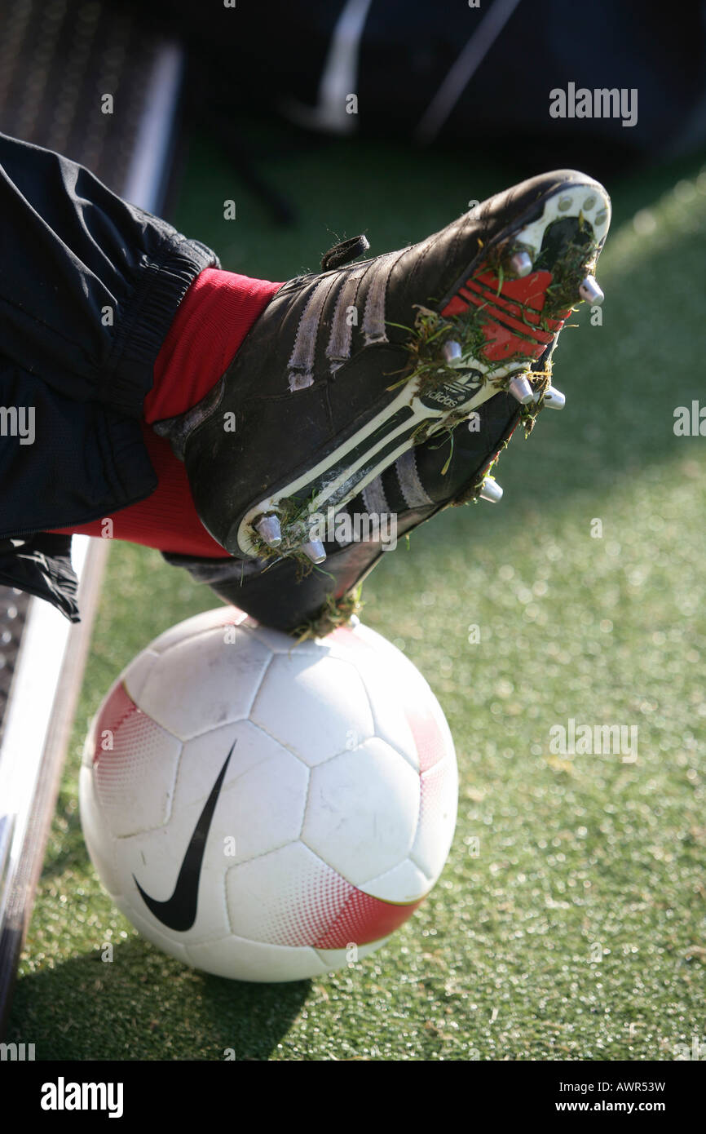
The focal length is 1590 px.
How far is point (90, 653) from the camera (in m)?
1.27
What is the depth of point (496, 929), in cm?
108.4
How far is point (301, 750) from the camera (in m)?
0.95
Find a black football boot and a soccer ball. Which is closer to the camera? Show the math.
Black football boot: pixel (386, 361), depth ≈ 81.3 cm
Soccer ball: pixel (267, 794), depth ≈ 94.0 cm
Comparison: 81.3 < 94.0
Closer to the camera: black football boot
